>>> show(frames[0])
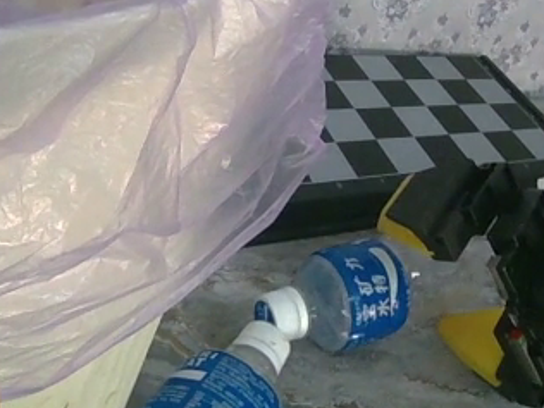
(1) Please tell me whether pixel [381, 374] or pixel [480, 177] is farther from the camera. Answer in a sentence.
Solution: Between pixel [381, 374] and pixel [480, 177], the greater distance from the camera belongs to pixel [381, 374].
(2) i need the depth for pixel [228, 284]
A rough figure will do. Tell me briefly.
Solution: Pixel [228, 284] is at a depth of 46 centimeters.
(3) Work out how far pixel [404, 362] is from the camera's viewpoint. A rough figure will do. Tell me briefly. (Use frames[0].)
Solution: The depth of pixel [404, 362] is 45 centimeters.
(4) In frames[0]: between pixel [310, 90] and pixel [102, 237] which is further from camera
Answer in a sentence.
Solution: Between pixel [310, 90] and pixel [102, 237], the one lying at greater depth is pixel [310, 90].
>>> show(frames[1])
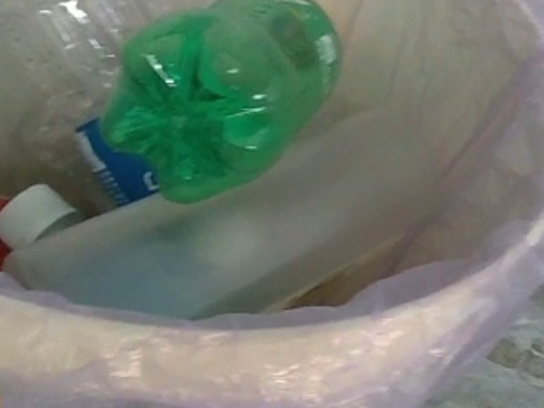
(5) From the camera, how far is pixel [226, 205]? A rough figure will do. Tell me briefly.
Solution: Along the camera's viewing axis, pixel [226, 205] is 25 centimeters out.
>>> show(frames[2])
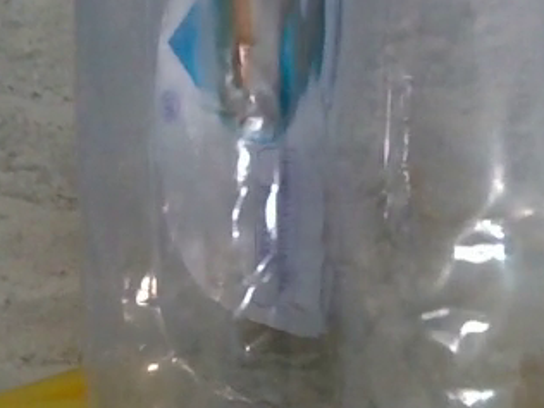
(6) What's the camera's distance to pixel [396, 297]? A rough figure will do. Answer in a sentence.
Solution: Judging by eye, pixel [396, 297] is 10 centimeters from the camera.
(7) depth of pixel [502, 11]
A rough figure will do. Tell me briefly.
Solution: Pixel [502, 11] is at a depth of 9 centimeters.
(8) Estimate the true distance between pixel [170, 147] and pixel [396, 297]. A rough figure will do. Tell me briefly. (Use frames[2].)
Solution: As the crow flies, pixel [170, 147] to pixel [396, 297] is 4 centimeters.
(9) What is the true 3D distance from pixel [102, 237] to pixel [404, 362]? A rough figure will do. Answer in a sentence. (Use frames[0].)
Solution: Measured in 3D, the distance from pixel [102, 237] to pixel [404, 362] is 36 centimeters.
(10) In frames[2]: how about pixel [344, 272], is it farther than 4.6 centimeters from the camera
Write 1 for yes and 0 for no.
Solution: 1
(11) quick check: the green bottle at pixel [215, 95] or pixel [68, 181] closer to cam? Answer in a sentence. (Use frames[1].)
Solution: Checking the green bottle at pixel [215, 95] against pixel [68, 181], the one with less depth is the green bottle at pixel [215, 95].
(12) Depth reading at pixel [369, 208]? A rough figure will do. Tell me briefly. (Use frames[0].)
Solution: The distance from the camera to pixel [369, 208] is 52 centimeters.
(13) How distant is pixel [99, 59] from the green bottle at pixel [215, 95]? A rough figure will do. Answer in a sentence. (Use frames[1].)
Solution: The distance separating the green bottle at pixel [215, 95] and pixel [99, 59] is roughly 19 centimeters.
